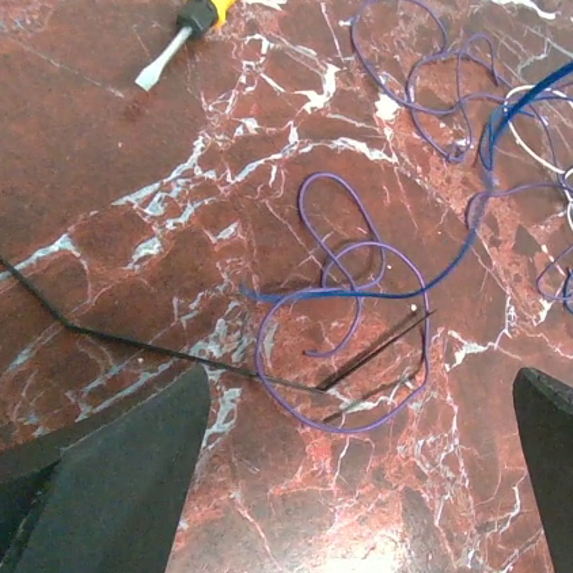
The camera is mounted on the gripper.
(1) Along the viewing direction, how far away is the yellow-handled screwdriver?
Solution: About 9.0 inches.
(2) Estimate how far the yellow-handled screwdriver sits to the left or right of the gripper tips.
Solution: Approximately 2.6 inches left.
